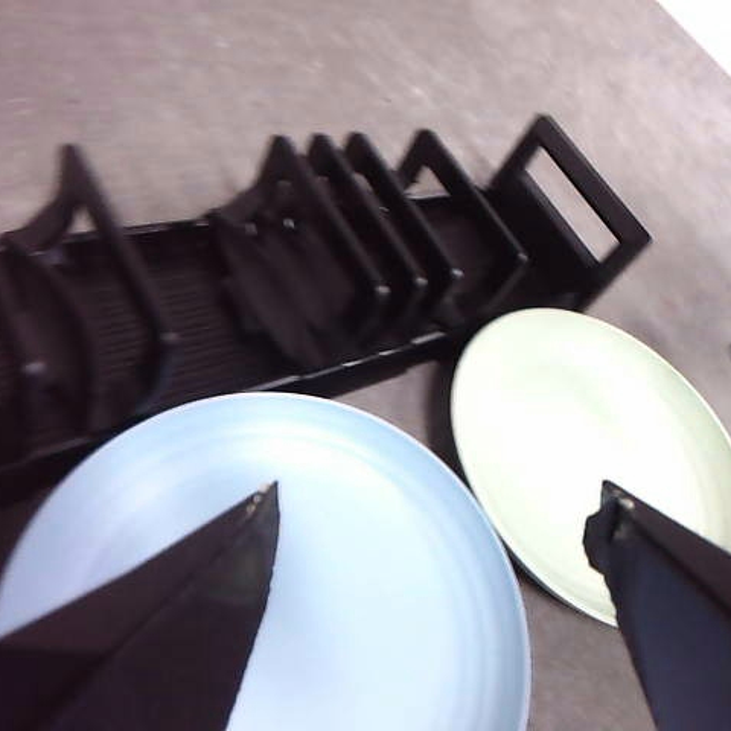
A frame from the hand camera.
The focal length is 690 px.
If the end effector travels 0.08 m straight along where it's pointed, does it stop short of the pale plate near (392,631)?
Yes
Tell me the horizontal and vertical moves to align the end effector with the pale plate near (392,631). [metres]
Left: 0.020 m / down: 0.139 m
